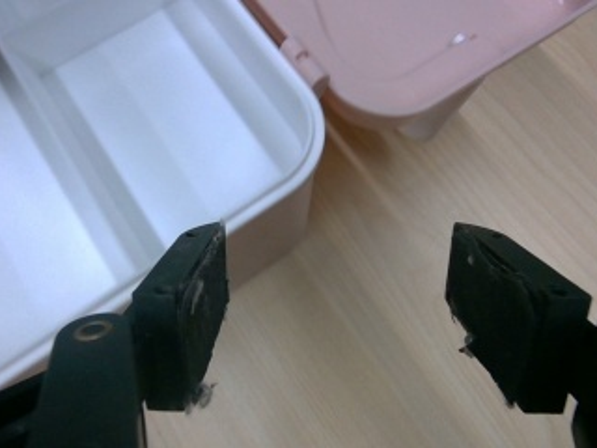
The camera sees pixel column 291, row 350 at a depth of 242 millimetres.
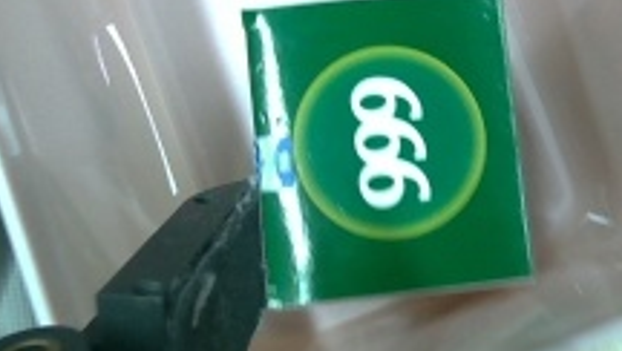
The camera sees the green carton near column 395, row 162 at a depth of 178 millimetres.
